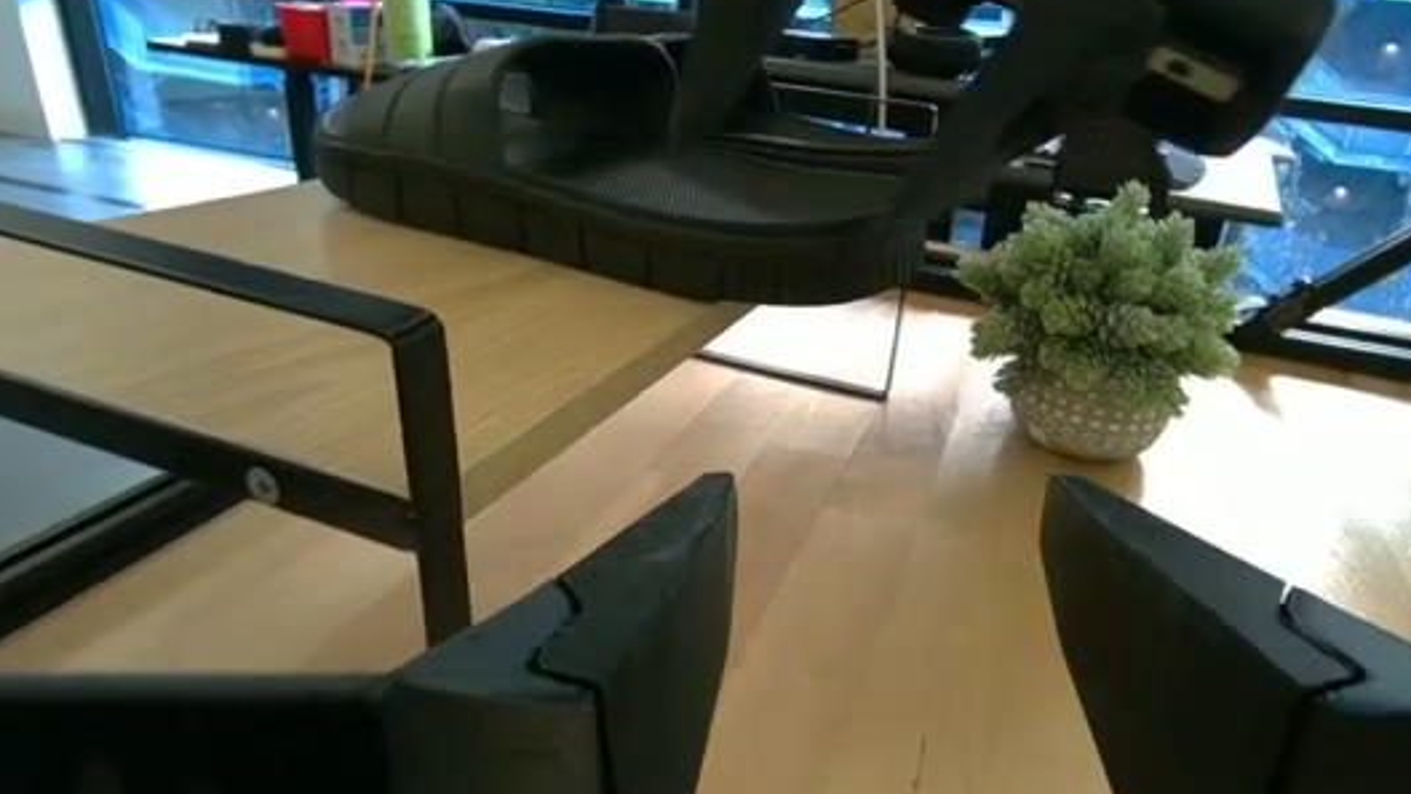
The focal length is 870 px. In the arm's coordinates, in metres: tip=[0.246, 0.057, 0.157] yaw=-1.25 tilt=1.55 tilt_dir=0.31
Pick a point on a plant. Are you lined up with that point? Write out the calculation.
Plant: at (1110, 295)
Going straight down, the gripper lands: below the picture
Gap right in the picture ≈ 0.147 m
Gap up in the picture ≈ 0.332 m
Picture right, in the arm's axes = (cos(yaw), sin(yaw)) = (cos(-1.25), sin(-1.25)) = (0.315, -0.949)
Picture up, in the arm's axes = (-sin(yaw), cos(yaw)) = (0.949, 0.315)
Move = gap right × picture right + gap up × picture up = 0.147 × (0.315, -0.949) + 0.332 × (0.949, 0.315) = (0.361, -0.035) m
Target = tip + move = (0.246, 0.057) + (0.361, -0.035) = (0.607, 0.022) m
Length of the move = √(0.361² + (-0.035)²) = 0.363 m
Lined up (within 0.02 m)? 0.363 ≥ 0.02, so no
